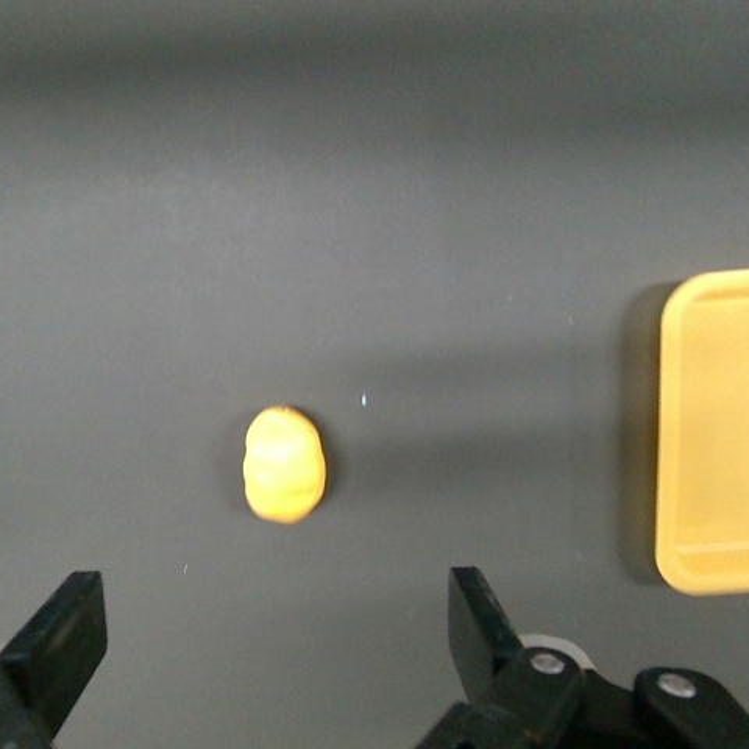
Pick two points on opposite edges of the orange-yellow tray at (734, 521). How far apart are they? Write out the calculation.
True span ≈ 26.4 cm
Edge pixels: (733, 272), (733, 590)
Apparent span = 590 − 272 = 318 px
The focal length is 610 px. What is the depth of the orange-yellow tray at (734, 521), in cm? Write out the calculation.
Depth = focal length × true span ÷ apparent span = 610 × 26.4 ÷ 318 = 50.6 cm
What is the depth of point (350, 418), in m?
0.501
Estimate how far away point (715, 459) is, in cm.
49.4
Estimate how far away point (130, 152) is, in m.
0.466
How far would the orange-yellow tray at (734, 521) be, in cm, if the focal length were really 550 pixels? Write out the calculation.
Depth = focal length × true span ÷ apparent span = 550 × 26.4 ÷ 318 = 45.7 cm
